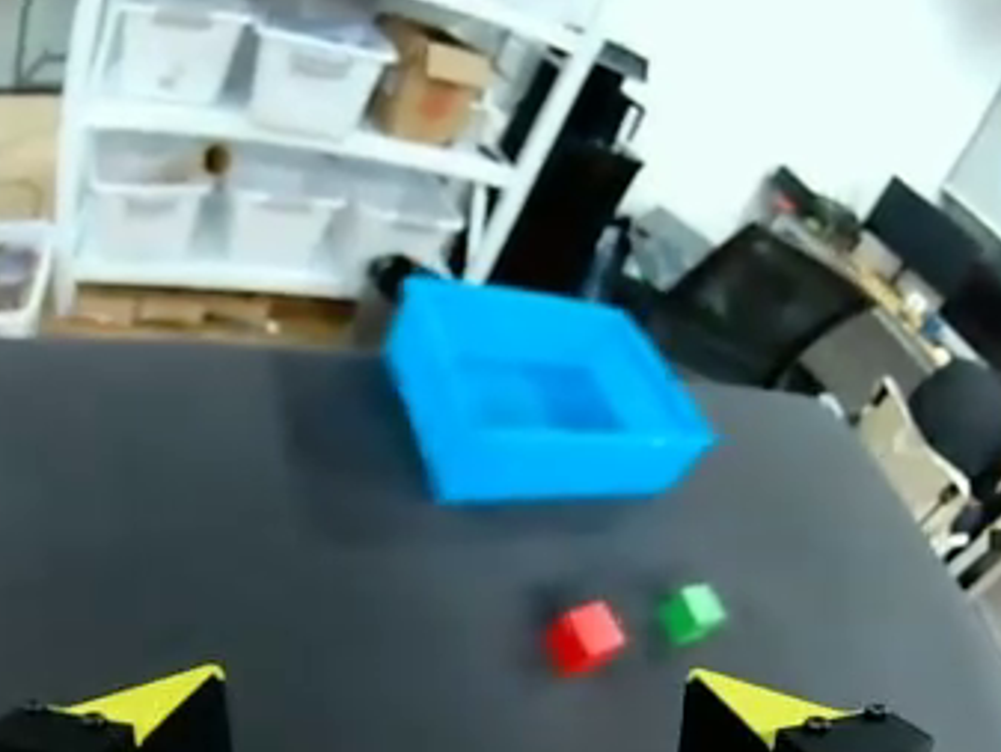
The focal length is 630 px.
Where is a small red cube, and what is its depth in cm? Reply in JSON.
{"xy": [589, 634], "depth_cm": 35.1}
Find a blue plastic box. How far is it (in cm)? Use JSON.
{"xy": [542, 396], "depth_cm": 54.8}
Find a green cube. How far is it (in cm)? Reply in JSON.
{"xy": [696, 613], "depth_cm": 39.7}
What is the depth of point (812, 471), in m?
0.684
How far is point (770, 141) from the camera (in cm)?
217.0
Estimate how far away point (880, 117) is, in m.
2.154
